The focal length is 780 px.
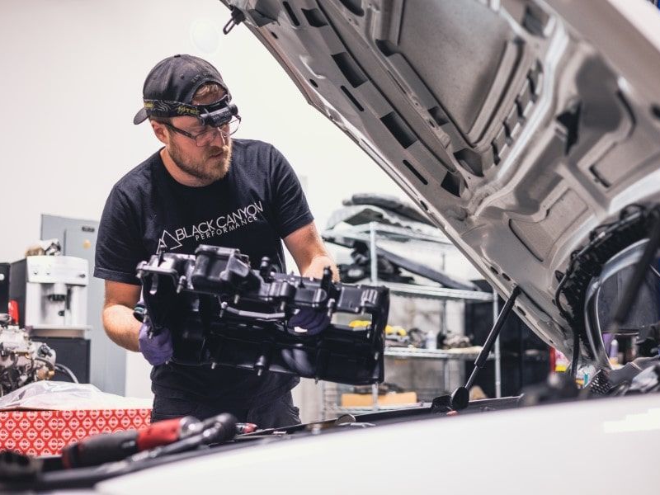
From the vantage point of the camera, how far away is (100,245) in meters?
2.24

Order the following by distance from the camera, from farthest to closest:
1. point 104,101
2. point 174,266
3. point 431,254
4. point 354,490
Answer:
point 431,254
point 104,101
point 174,266
point 354,490

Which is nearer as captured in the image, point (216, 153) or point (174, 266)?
point (174, 266)

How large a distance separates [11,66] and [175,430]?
4.86m

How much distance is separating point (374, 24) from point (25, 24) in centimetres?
464

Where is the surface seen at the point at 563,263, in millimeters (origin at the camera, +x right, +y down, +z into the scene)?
(442, 30, 1477)

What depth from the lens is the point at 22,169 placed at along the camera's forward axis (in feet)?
17.2

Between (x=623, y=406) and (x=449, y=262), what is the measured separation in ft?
19.8

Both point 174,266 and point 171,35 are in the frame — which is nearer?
point 174,266

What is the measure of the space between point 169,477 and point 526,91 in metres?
0.73

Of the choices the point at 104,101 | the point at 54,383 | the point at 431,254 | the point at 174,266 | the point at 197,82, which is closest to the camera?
the point at 174,266

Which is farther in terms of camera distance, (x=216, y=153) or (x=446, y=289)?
(x=446, y=289)

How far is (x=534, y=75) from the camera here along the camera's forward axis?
110 cm

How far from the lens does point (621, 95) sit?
3.19 ft

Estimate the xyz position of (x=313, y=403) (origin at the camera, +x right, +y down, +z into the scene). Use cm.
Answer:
(-12, 119, 596)

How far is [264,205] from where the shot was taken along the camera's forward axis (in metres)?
2.23

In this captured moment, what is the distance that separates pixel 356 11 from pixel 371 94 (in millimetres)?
264

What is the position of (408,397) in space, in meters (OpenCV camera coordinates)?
(0.57, 1.09, 5.68)

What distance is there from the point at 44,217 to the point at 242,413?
3.50 m

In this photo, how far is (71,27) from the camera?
5543mm

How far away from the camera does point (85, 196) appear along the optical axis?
542 centimetres

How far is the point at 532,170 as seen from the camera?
1.26 metres

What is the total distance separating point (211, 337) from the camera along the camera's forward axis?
5.47ft
